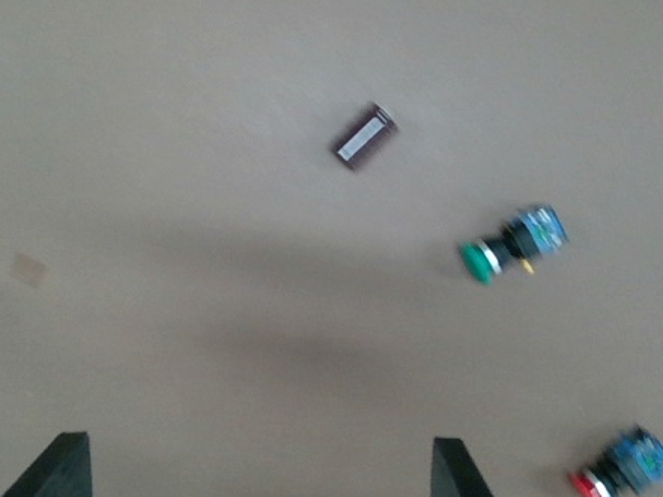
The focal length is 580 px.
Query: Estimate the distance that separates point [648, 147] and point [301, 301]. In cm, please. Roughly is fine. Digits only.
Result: 32
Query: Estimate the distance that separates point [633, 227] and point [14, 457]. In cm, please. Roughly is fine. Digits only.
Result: 60
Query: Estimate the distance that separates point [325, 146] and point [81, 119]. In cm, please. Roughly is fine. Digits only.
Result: 21
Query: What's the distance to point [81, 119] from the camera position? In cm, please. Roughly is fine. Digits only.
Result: 49
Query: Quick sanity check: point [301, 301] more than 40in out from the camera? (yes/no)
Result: No.
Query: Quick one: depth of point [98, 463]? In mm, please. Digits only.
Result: 537
